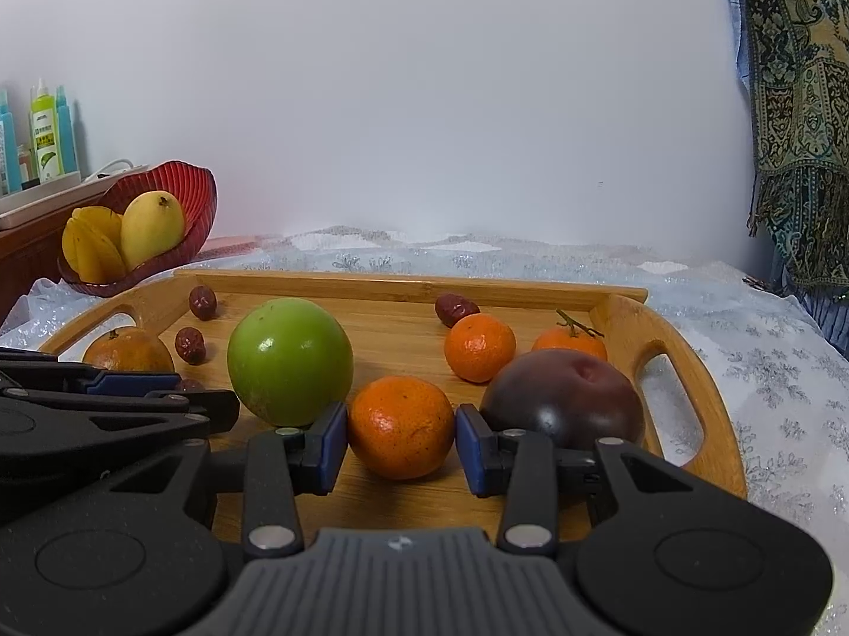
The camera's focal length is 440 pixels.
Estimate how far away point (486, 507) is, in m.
0.15
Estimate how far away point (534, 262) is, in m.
0.43
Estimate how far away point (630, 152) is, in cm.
49.6
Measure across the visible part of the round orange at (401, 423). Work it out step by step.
True size ≈ 3.5 cm
Edges: (401, 376), (401, 479)
Size in pixels = 479 - 376 = 103 px
